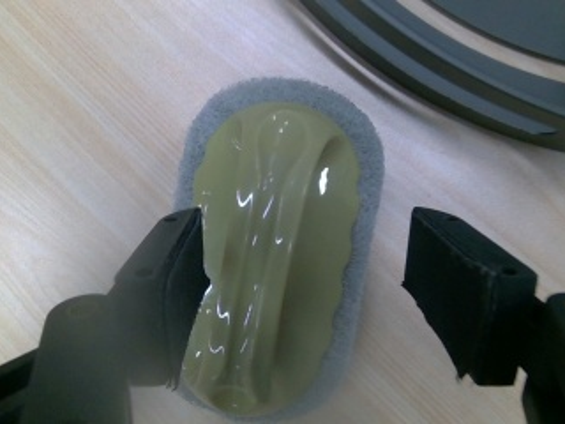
Prompt: Please determine whether the surface at (165, 78) is closer to the camera than the surface at (315, 200). Write 1 for yes and 0 for no.
Response: 0

Prompt: Tell me how far into the scene the surface at (306, 59) sits, measured from the camera.
Response: 16.6 cm

Prompt: Tell me the distance from the camera to the surface at (348, 398).
Response: 17.4 cm

Prompt: Need depth of the surface at (396, 276) from the camera.
Response: 17.0 cm

